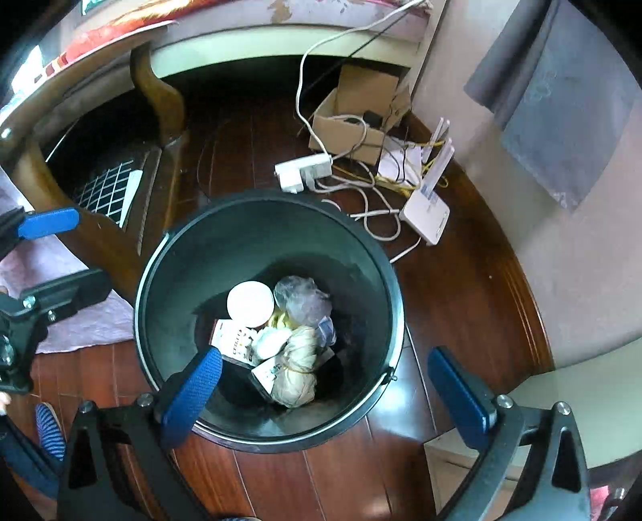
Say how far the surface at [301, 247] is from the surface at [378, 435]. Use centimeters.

34.3

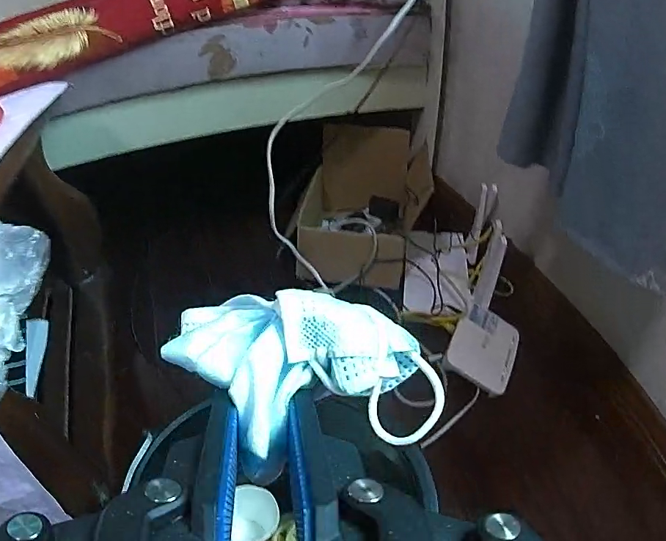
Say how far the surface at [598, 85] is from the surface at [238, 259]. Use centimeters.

72.7

